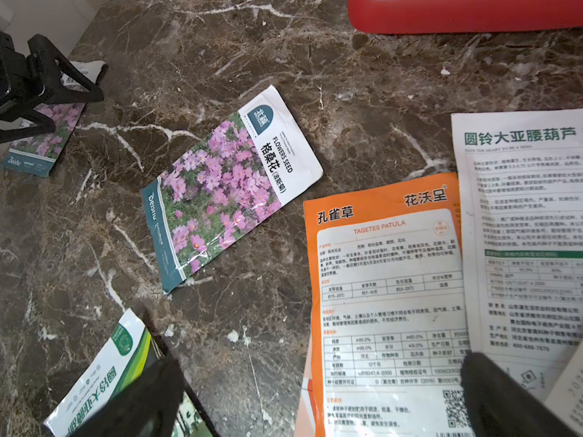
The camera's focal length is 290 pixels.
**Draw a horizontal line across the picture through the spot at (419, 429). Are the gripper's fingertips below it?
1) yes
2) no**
2

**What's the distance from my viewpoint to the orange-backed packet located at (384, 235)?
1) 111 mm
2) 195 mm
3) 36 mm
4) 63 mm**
2

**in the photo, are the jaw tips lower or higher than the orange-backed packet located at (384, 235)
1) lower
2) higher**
1

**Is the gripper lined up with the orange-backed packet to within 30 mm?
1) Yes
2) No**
2

